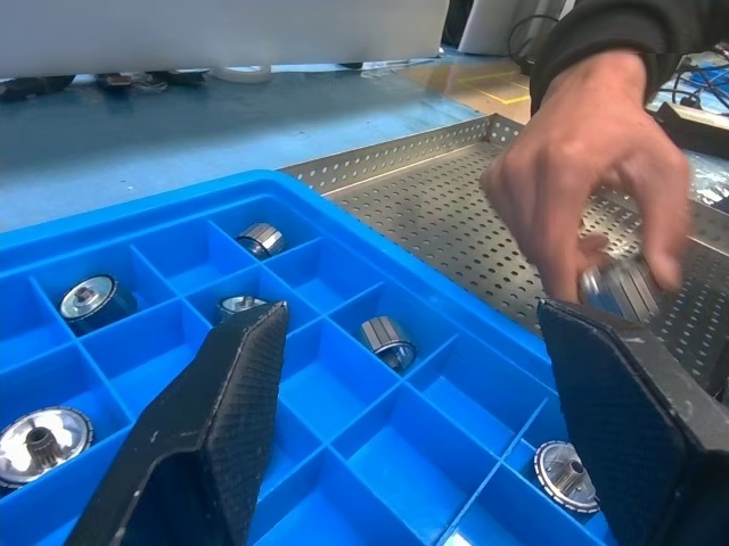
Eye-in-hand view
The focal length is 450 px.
Operator: What's the distance to point (128, 198) from the camera position?
Robot: Around 369mm.
Operator: Find the depth of point (317, 57).
Robot: Around 722mm.
Operator: How far does point (358, 176) lie from the point of view of this shot?
Robot: Around 458mm.
Operator: Based on this photo, what's the distance between point (390, 340) and point (128, 198)?
Robot: Around 263mm.
